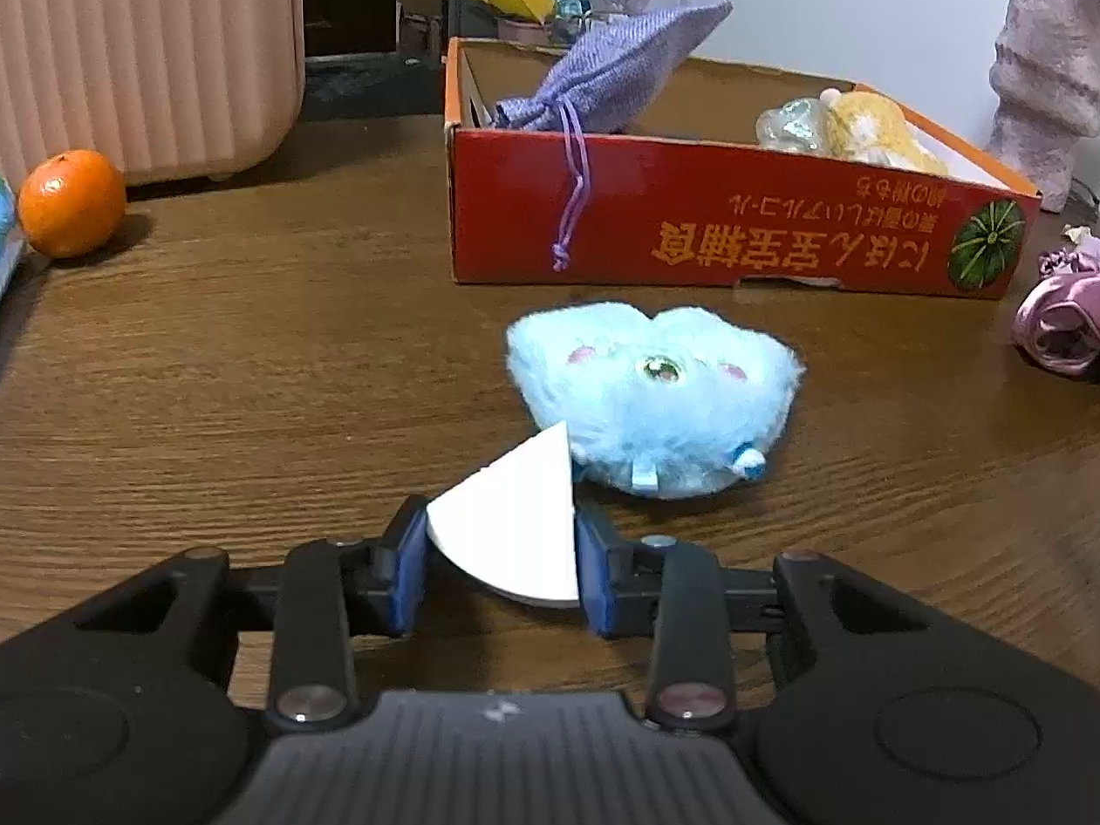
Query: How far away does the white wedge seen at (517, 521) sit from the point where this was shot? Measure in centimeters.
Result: approx. 13.9cm
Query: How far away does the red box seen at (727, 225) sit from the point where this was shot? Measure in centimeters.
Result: approx. 27.0cm
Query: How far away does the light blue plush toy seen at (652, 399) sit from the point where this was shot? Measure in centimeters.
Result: approx. 16.8cm
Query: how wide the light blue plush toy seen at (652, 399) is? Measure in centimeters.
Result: approx. 8.3cm
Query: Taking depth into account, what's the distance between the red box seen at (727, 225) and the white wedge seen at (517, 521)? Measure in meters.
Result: approx. 0.186m
